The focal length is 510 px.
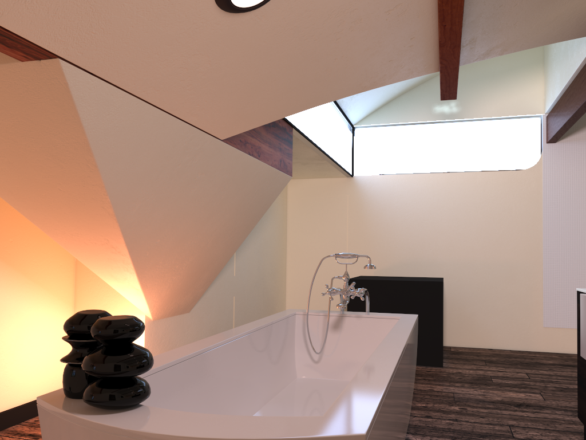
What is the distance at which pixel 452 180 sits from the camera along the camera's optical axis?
222 inches

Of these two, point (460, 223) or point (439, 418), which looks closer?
point (439, 418)

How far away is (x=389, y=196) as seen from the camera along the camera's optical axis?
229 inches

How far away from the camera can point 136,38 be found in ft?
5.02

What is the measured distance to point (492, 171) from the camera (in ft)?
18.1

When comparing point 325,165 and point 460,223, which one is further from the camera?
point 460,223

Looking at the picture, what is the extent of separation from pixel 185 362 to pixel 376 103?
465 cm

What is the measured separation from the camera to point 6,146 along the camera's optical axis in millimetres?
1846

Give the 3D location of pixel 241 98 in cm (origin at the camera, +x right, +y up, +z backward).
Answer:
(-22, 61, -219)

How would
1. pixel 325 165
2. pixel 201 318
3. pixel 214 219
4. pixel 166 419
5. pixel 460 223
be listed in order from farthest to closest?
pixel 460 223, pixel 325 165, pixel 201 318, pixel 214 219, pixel 166 419

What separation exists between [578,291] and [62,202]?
8.08 feet

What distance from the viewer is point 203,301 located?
4042mm

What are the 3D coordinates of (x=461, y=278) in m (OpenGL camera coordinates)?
(1.85, -0.41, -5.57)

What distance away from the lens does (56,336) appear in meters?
3.27

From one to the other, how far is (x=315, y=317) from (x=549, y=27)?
2201 millimetres

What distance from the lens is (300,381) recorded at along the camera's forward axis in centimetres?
286

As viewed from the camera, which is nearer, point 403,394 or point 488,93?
point 403,394

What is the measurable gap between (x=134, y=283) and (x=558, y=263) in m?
4.41

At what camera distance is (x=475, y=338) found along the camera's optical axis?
552 cm

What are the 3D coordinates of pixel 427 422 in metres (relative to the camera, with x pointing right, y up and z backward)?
(0.81, -1.10, -3.08)

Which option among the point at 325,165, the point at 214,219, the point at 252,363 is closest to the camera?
the point at 252,363

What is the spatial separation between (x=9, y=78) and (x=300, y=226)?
4.68 metres

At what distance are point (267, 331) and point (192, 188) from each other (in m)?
0.81
